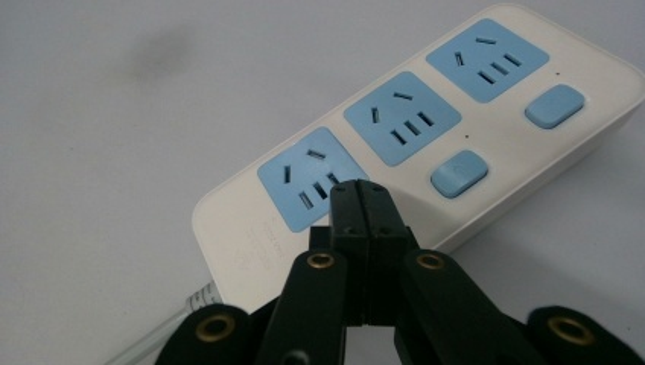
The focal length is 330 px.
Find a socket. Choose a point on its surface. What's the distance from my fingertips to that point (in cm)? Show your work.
Where the fingertips would meet: at (348, 201), depth ≈ 11.2 cm
Socket: at (308, 177), depth ≈ 12.6 cm
Forward = object depth - fingertip depth = 12.6 - 11.2 = 1.4 cm
Right of the fingertips ≈ -1.4 cm
Down from the fingertips ≈ -0.8 cm
Straight-line distance = √(forward² + right² + down²) = √(1.4² + (-1.4)² + (-0.8)²) = 2.1 cm
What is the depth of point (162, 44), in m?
0.24
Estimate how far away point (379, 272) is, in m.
0.07
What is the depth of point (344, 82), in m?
0.18
